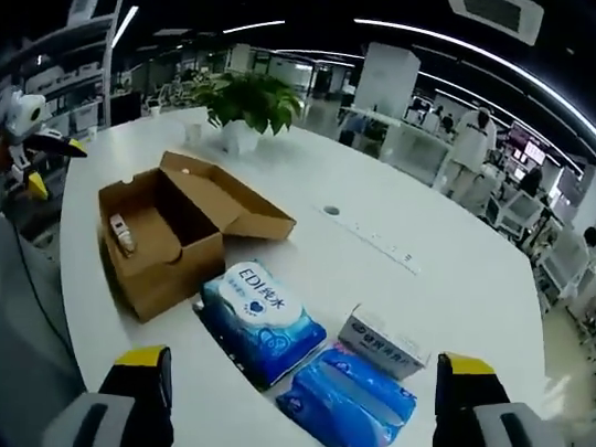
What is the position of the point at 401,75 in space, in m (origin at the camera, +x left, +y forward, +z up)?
(-2.273, 4.146, 3.426)

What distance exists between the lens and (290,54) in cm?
503.9

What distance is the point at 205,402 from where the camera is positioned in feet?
0.624

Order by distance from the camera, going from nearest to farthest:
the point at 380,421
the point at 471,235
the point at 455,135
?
the point at 380,421 → the point at 471,235 → the point at 455,135

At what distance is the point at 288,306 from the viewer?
0.806 feet

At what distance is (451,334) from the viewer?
0.308 metres

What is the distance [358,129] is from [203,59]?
4568mm

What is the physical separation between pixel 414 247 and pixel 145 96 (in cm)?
672.2

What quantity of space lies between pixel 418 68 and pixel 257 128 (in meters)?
6.025

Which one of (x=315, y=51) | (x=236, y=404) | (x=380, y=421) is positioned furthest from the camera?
(x=315, y=51)

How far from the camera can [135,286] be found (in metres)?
0.219

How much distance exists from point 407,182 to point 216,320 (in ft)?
2.861

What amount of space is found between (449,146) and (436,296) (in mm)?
1499

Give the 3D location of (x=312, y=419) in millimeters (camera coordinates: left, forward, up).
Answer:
(-14, 174, -197)

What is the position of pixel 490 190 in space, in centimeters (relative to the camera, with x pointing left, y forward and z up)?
(-227.9, 206.8, 46.2)

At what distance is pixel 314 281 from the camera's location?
0.372 meters

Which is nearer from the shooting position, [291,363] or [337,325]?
[291,363]

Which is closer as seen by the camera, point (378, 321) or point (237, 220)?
point (378, 321)

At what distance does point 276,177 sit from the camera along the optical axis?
2.199ft

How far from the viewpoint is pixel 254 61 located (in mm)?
5203

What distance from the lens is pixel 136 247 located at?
356 millimetres

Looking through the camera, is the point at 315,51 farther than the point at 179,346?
Yes

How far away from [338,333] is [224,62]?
6.860 meters
